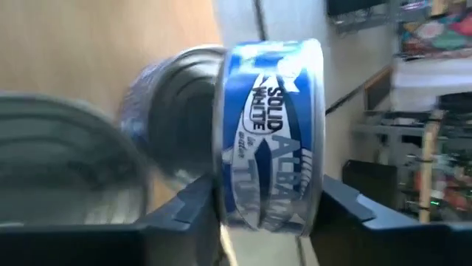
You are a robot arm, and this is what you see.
Find the true width of the blue-labelled tin at column 269, row 97.
Options: 23 millimetres | 34 millimetres
34 millimetres

How long is the blue-labelled tin at column 269, row 97 from one end to the other?
Options: 28 millimetres | 43 millimetres | 67 millimetres
67 millimetres

